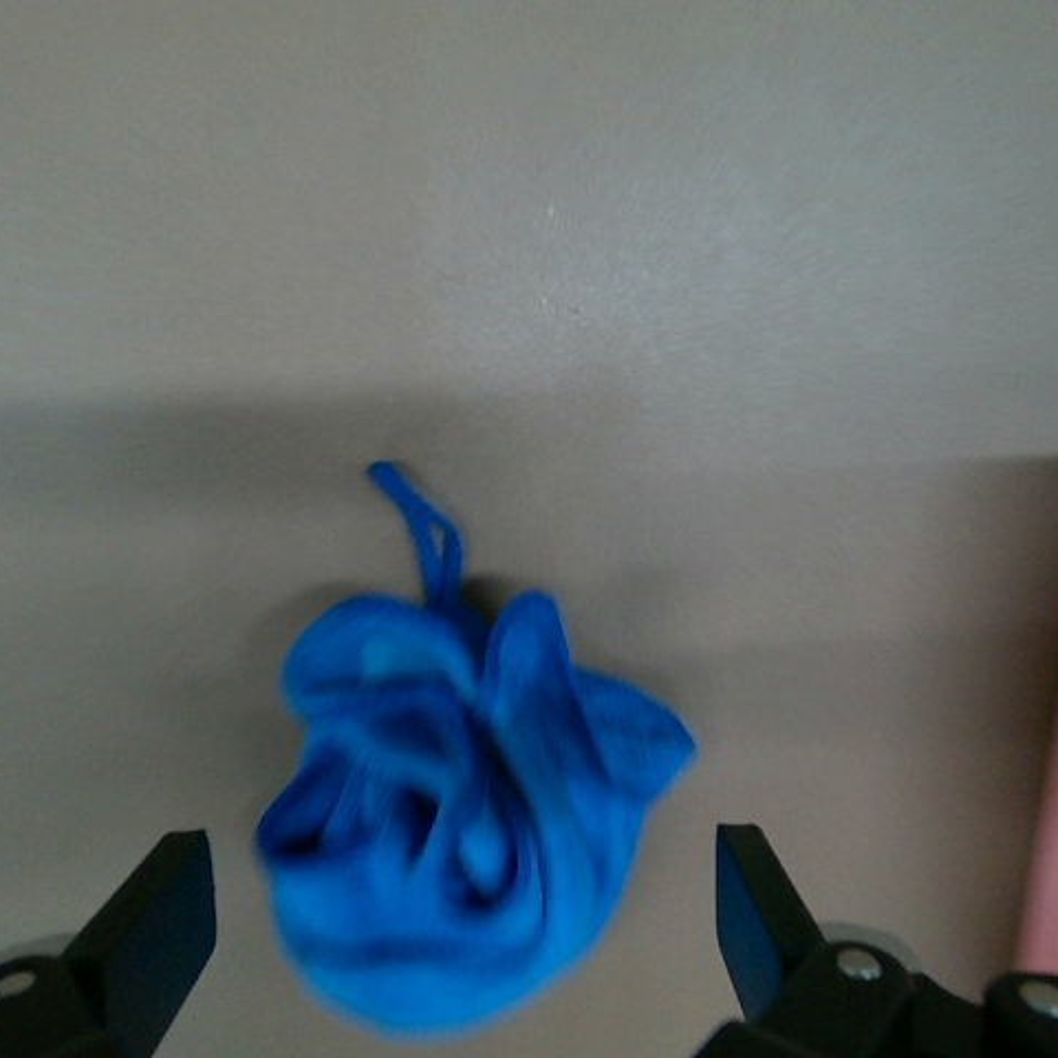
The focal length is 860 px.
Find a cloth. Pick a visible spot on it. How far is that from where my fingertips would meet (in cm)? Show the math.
Where the fingertips would meet: pixel (465, 843), depth ≈ 16.4 cm
Cloth: pixel (450, 838), depth ≈ 21.7 cm
Ahead = object depth - fingertip depth = 21.7 - 16.4 = 5.3 cm
Right of the fingertips ≈ -0.7 cm
Down from the fingertips ≈ 1.8 cm
Distance = √(ahead² + right² + down²) = √(5.3² + (-0.7)² + 1.8²) = 5.6 cm
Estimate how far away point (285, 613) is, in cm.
24.7
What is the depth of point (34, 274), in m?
0.224
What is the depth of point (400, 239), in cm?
22.6
